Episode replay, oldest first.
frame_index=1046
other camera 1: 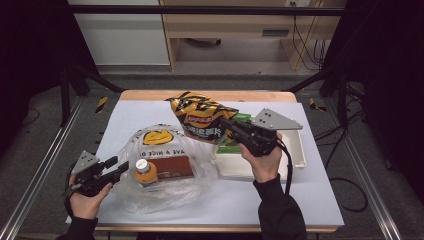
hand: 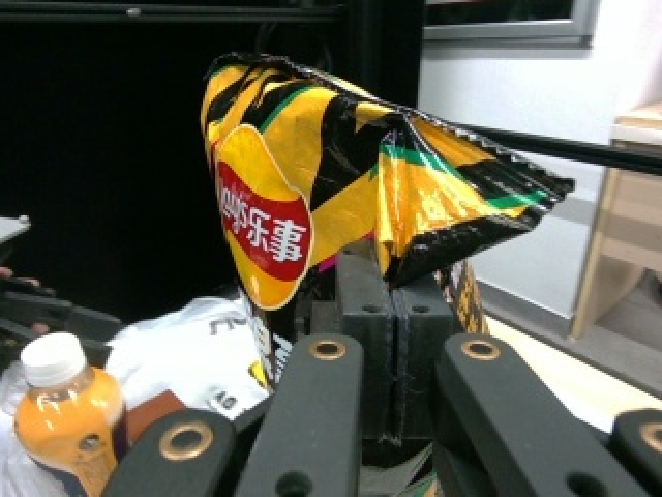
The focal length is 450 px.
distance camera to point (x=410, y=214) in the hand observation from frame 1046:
9.2 cm.
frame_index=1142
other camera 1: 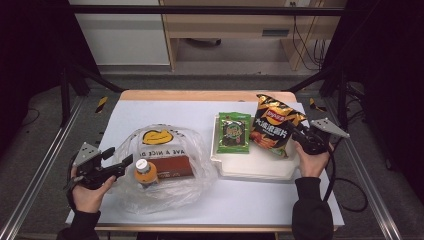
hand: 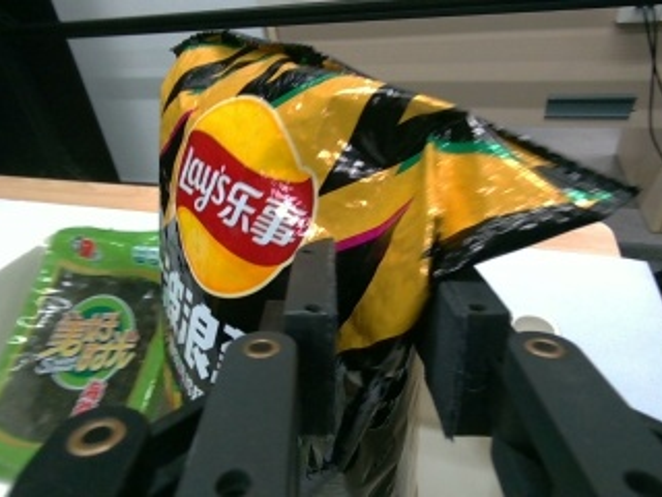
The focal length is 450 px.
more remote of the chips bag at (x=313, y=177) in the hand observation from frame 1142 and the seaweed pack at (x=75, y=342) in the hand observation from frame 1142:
The seaweed pack.
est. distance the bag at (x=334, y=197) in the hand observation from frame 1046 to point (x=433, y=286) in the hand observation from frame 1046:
3.9 cm.
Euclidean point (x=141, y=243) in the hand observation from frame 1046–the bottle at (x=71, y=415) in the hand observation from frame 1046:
116.0 cm.
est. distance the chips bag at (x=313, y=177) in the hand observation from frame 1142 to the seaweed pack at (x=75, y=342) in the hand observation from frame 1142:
20.3 cm.
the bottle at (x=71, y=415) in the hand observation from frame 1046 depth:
26.1 cm.
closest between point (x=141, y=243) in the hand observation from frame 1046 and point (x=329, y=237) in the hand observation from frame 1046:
Point (x=329, y=237) in the hand observation from frame 1046.
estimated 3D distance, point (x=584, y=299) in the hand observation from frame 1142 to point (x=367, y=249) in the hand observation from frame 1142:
26.1 cm.
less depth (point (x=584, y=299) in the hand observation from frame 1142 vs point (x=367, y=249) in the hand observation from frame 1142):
Point (x=367, y=249) in the hand observation from frame 1142.
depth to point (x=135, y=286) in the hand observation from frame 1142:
24.2 cm.
